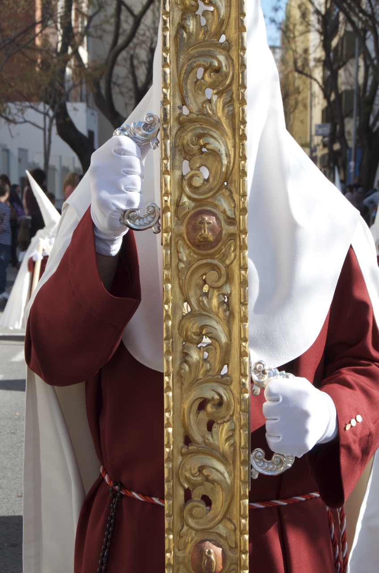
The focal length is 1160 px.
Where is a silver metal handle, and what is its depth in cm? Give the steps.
Position in the image: (259, 453)
Opposite edges: (262, 360), (269, 475)
Apparent span = √((269 − 262)² + (475 − 360)²) = 115 px
True span ≈ 17.3 cm
Depth = focal length × true span / apparent span = 1160 × 17.3 / 115 = 174.5 cm
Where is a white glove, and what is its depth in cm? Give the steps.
Position in the image: (115, 190)
Opposite edges: (105, 254), (123, 135)
Apparent span = √((123 − 105)² + (254 − 135)²) = 120 px
True span ≈ 19.1 cm
Depth = focal length × true span / apparent span = 1160 × 19.1 / 120 = 184.6 cm
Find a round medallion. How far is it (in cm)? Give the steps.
Position in the image: (204, 229)
Opposite edges: (204, 209), (204, 250)
Apparent span = 250 − 209 = 41 px
True span ≈ 5.8 cm
Depth = focal length × true span / apparent span = 1160 × 5.8 / 41 = 164.1 cm
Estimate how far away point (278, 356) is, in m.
1.97
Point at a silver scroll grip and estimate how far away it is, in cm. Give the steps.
Position in the image: (141, 138)
Opposite edges: (142, 230), (146, 113)
Apparent span = √((146 − 142)² + (230 − 113)²) = 117 px
True span ≈ 17.7 cm
Depth = focal length × true span / apparent span = 1160 × 17.7 / 117 = 175.5 cm
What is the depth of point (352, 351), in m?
2.09
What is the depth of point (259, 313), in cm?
197.0
